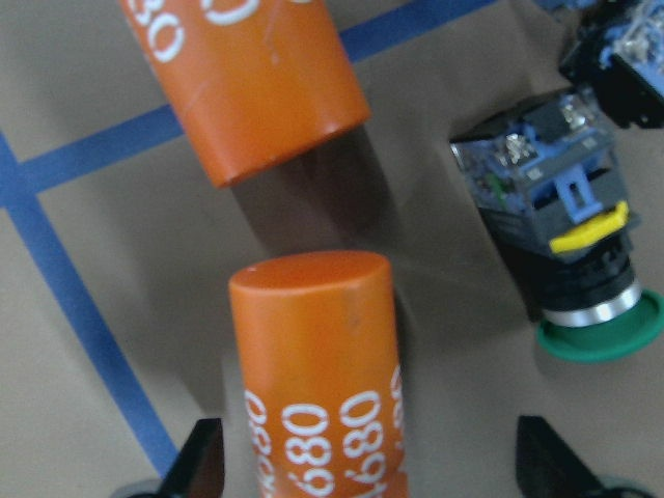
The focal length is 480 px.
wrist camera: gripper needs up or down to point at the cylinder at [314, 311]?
up
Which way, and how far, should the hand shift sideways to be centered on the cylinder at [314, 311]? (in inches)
0.7 left
